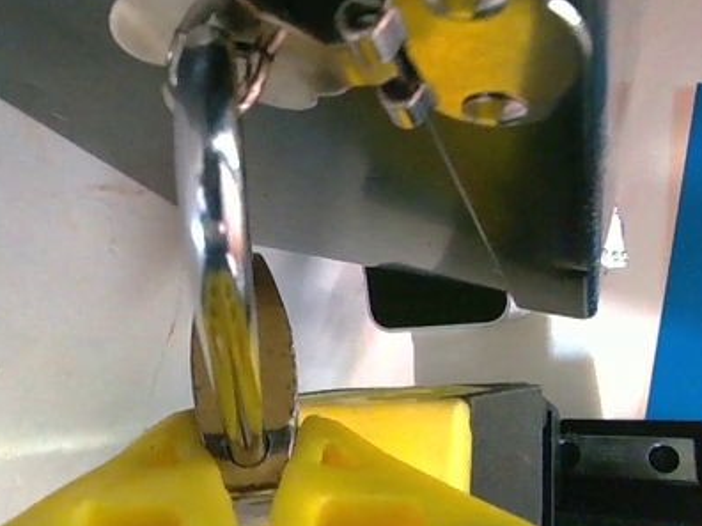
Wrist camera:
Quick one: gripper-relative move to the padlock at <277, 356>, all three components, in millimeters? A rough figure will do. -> 2 millimeters right, then 16 millimeters up, then 1 millimeter forward
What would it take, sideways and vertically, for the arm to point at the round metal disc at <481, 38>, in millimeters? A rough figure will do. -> 16 millimeters right, then 60 millimeters up
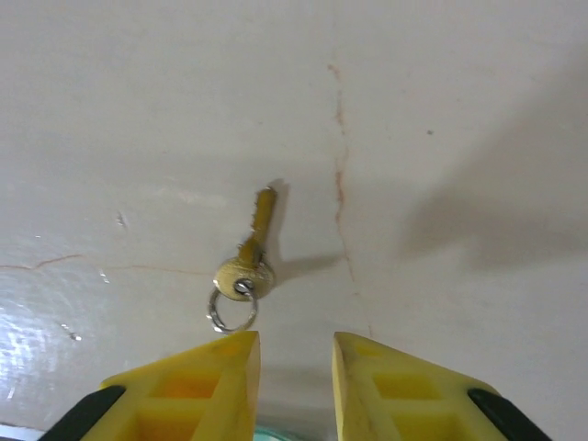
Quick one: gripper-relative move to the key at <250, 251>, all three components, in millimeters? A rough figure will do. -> 13 millimeters left, then 21 millimeters up, then 14 millimeters forward
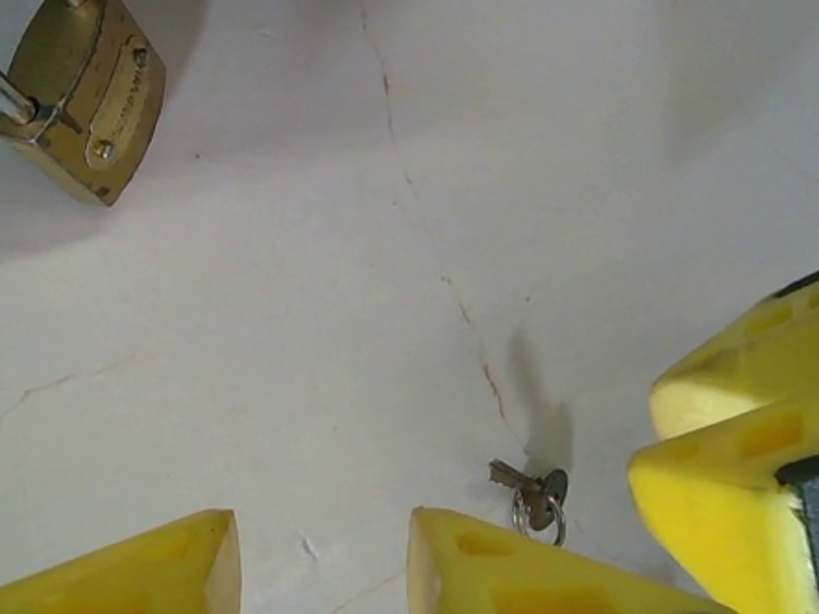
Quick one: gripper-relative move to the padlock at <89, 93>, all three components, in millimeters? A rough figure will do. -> 36 millimeters left, then 48 millimeters up, then 44 millimeters forward
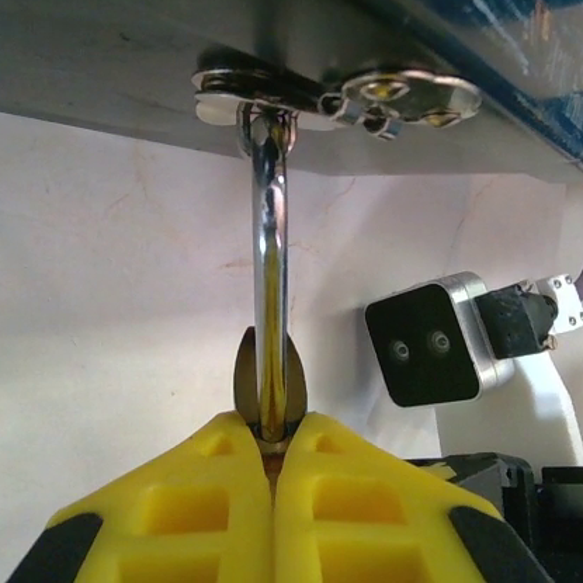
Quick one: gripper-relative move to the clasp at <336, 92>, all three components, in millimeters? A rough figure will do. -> 7 millimeters right, then 60 millimeters up, then 2 millimeters back
